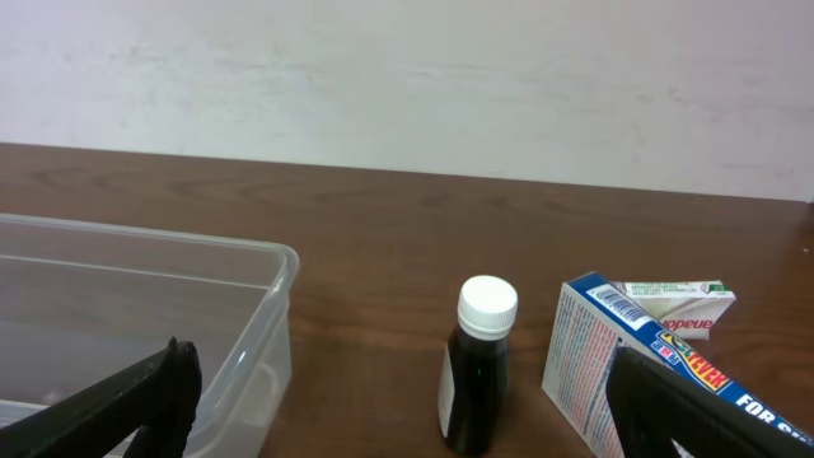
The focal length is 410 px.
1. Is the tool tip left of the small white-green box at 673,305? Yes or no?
yes
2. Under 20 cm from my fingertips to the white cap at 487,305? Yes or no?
yes
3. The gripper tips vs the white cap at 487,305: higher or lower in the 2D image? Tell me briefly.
In the 2D image, the gripper tips appear lower than the white cap at 487,305.
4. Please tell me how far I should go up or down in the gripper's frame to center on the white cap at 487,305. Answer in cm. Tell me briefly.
It's 4.7 cm down.
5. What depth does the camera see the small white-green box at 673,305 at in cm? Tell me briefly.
30.8 cm.
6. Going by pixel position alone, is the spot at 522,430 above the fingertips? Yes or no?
No.
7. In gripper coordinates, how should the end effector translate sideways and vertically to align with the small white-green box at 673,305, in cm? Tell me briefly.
The gripper should go 20.2 cm right and 11.1 cm down.
